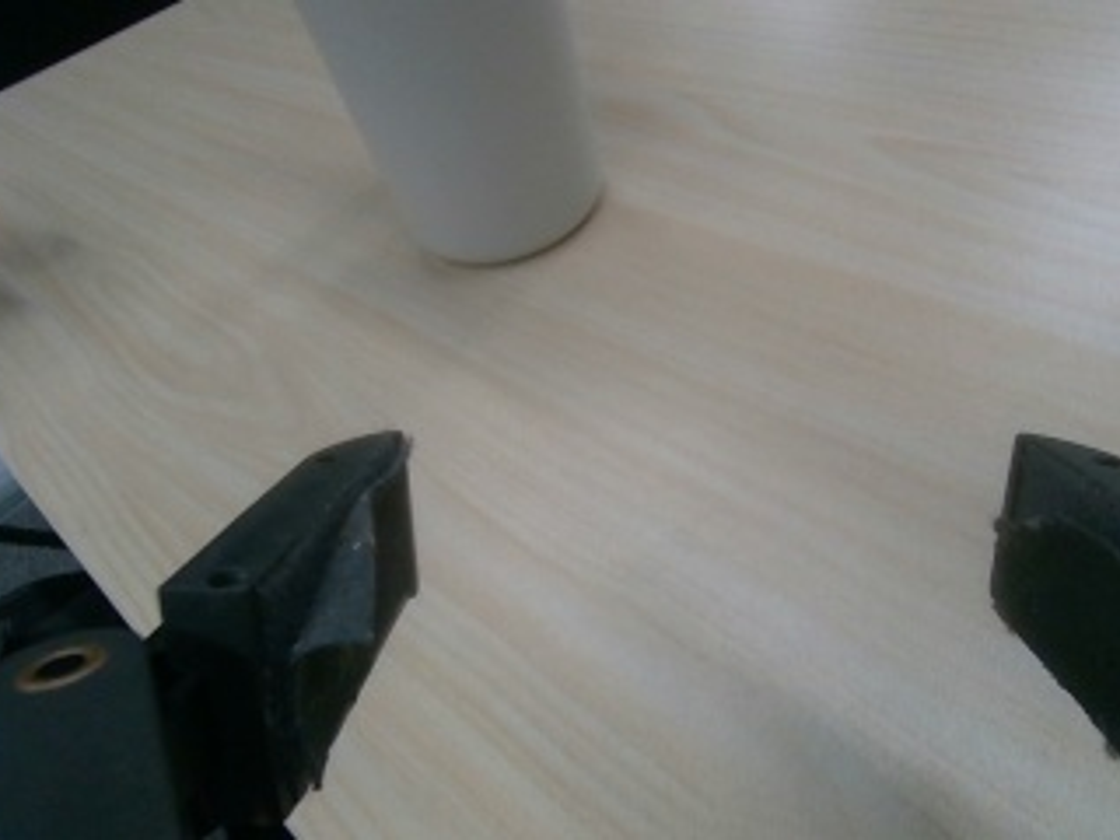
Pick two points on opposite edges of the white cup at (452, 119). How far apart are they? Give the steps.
Actual size ≈ 6.6 cm
Edges: (366, 138), (578, 93)
Size in the image = √((578 − 366)² + (138 − 93)²) = 217 px
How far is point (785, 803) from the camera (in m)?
0.134
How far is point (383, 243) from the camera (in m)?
0.276
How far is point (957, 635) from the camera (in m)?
0.147
